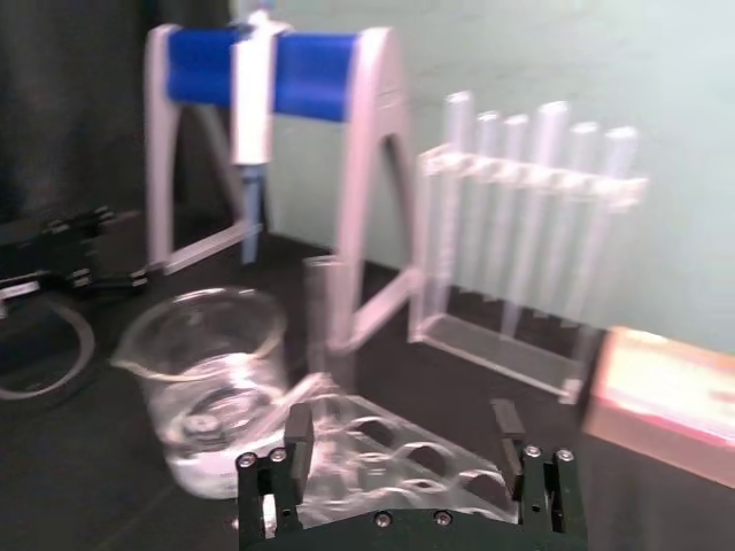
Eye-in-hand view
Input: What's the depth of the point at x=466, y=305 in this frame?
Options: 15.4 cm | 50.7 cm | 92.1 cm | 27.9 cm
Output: 50.7 cm
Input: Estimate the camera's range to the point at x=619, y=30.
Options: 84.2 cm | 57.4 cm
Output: 57.4 cm
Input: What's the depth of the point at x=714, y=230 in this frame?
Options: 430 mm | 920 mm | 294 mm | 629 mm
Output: 629 mm
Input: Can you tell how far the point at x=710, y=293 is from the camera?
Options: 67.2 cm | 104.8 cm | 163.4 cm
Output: 67.2 cm
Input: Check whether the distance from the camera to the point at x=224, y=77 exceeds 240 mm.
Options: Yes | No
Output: Yes
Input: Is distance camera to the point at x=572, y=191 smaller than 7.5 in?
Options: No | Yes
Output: No
